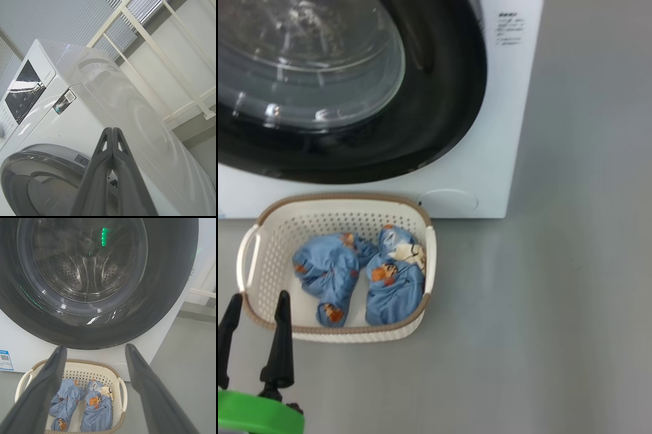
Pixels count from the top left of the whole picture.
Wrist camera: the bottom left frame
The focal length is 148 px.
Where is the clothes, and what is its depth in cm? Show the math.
Pixel: (94, 410)
Edges: (85, 405), (111, 409)
Size in pixels = √((111 − 85)² + (409 − 405)²) = 26 px
True size ≈ 8.2 cm
Depth = focal length × true size / size in pixels = 148 × 8.2 / 26 = 46.7 cm
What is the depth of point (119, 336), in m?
0.41
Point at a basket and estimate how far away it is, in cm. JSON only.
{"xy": [118, 380], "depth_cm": 47.0}
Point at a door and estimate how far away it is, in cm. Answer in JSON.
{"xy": [166, 283], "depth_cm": 34.3}
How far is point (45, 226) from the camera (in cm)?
32.0
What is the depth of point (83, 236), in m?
0.35
